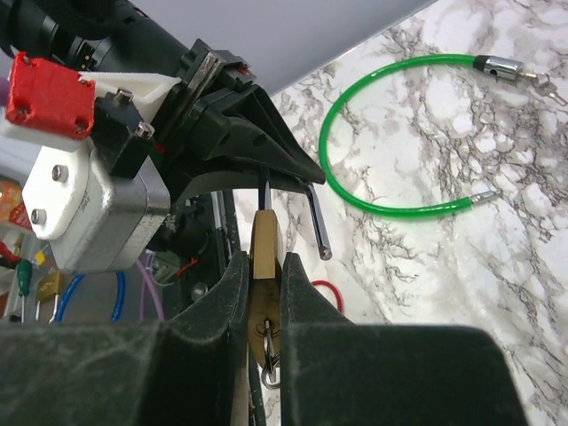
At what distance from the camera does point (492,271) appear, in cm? The depth is 36.1 cm.
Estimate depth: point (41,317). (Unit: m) Approximately 0.686 m.
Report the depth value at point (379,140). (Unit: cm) Looks like 49.8 cm.
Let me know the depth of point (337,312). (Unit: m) The camera is 0.084 m from point (337,312).
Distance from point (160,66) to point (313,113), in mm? roughly 442 mm
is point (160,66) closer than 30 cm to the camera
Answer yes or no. Yes.
